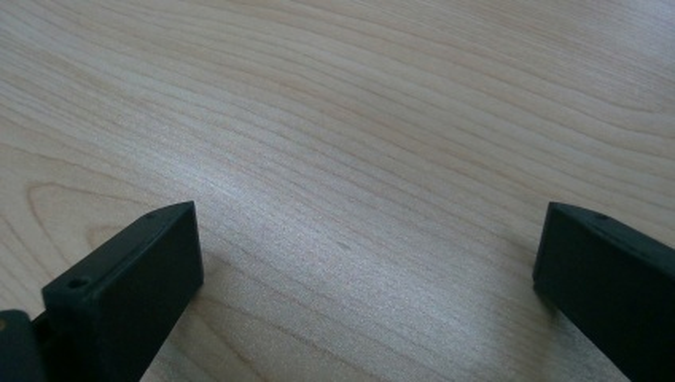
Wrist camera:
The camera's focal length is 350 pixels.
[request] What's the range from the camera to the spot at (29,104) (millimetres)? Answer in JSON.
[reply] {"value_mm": 124}
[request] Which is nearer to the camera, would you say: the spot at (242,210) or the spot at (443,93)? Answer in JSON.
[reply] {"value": "spot at (242,210)"}
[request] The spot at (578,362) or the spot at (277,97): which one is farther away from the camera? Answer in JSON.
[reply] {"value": "spot at (277,97)"}
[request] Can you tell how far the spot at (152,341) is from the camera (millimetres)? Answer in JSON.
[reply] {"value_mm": 67}
